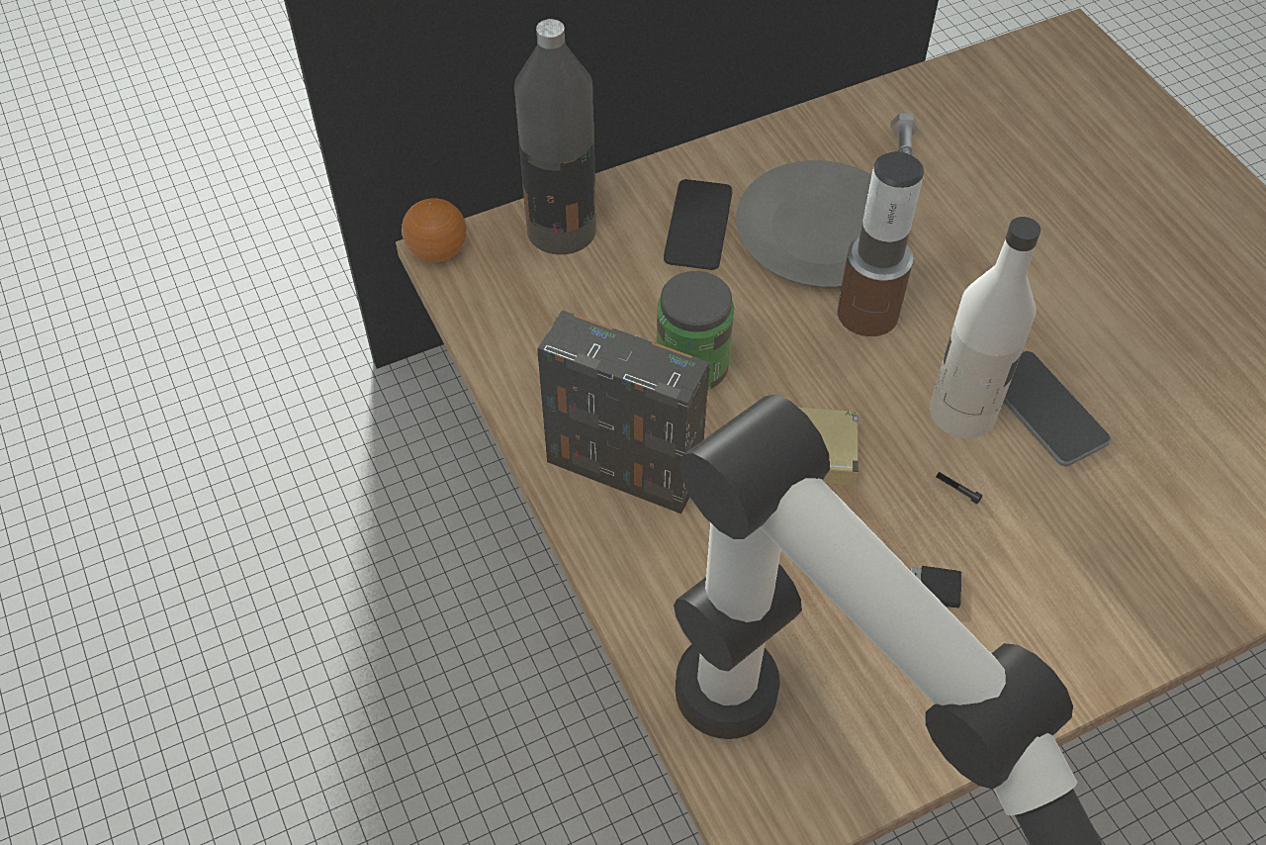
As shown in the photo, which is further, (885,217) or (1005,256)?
(885,217)

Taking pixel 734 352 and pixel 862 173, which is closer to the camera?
pixel 734 352

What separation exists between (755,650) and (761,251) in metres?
0.617

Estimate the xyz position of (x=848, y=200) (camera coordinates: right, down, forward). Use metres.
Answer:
(0.275, -0.284, 1.756)

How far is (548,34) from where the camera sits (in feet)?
4.831

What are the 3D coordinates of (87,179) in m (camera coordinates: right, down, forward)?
(-1.054, -0.469, 2.656)

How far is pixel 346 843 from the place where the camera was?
191.0 cm

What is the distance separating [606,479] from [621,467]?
0.039m

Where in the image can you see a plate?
[804,219]

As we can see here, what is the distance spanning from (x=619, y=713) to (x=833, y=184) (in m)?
0.826

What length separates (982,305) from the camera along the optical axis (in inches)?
54.77

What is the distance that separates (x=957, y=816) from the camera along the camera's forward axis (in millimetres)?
1934

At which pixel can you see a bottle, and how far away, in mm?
[987,338], 1407 mm

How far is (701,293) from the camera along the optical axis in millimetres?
1507

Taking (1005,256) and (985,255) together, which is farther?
(985,255)

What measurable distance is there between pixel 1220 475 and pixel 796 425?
731 mm

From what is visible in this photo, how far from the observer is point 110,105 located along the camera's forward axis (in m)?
2.778

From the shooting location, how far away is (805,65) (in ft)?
7.542

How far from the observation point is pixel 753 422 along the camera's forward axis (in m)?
1.020
